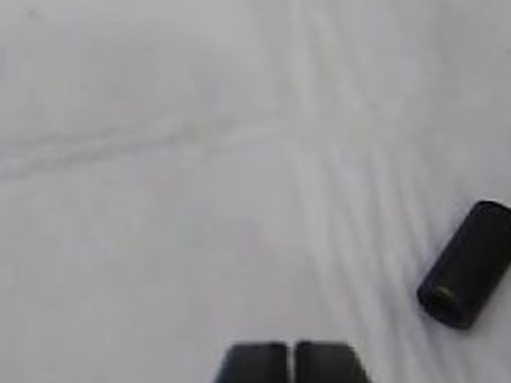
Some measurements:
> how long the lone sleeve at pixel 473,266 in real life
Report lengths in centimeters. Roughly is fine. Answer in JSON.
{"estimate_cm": 4}
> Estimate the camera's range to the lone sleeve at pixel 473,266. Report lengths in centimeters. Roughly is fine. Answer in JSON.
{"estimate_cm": 28}
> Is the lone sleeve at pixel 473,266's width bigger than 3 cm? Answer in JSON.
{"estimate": false}
